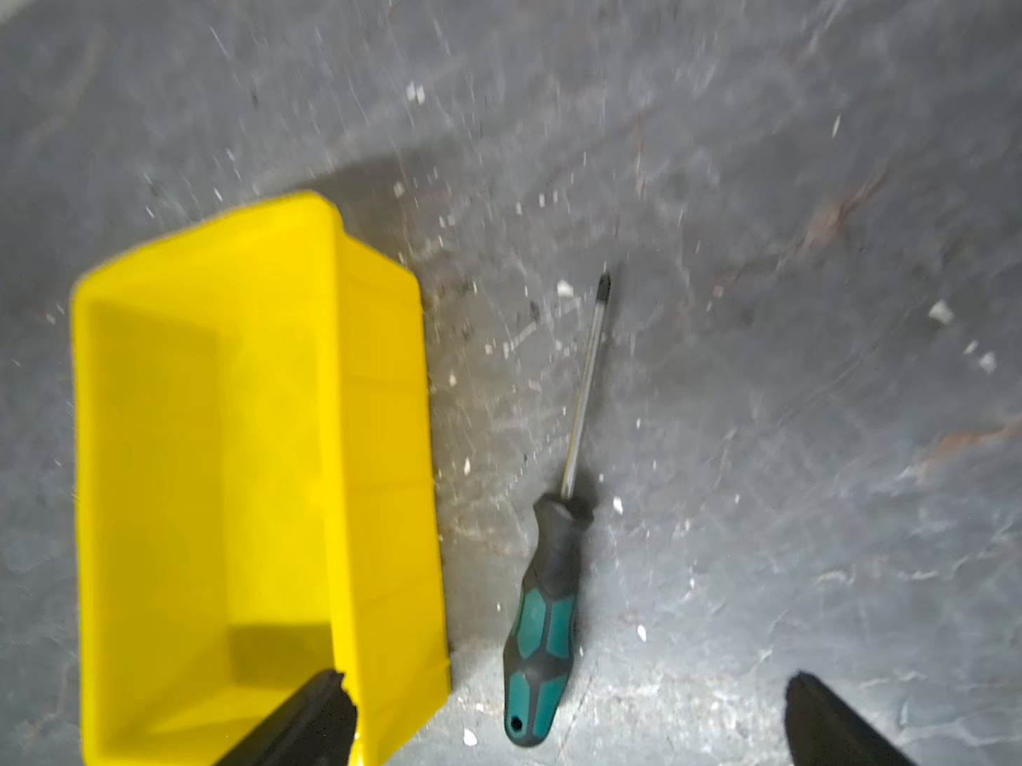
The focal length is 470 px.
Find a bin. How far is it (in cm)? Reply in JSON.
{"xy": [260, 556], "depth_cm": 29.9}
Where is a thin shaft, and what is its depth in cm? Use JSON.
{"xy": [603, 289], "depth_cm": 22.6}
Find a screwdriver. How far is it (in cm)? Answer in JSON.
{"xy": [537, 653], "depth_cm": 21.1}
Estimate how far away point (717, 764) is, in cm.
21.5
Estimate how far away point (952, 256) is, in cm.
19.2
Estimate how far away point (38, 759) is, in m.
0.380
